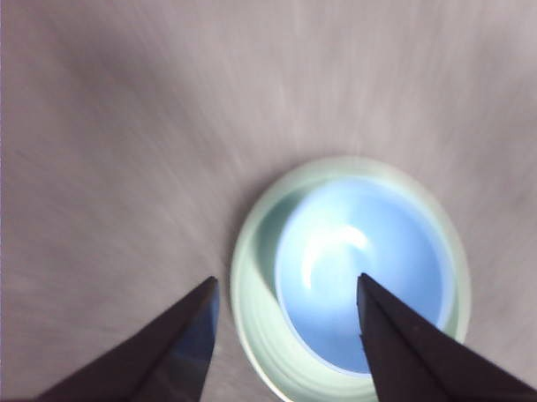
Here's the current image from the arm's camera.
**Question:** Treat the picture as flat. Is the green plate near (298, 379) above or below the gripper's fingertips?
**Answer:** below

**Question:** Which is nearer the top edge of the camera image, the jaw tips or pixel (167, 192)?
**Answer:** pixel (167, 192)

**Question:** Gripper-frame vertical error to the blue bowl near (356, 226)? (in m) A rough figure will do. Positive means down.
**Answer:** 0.08

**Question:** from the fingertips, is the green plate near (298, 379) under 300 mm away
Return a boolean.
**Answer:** true

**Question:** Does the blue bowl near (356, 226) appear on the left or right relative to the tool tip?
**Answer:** right

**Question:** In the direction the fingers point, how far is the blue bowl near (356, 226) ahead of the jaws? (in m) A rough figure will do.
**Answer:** 0.21

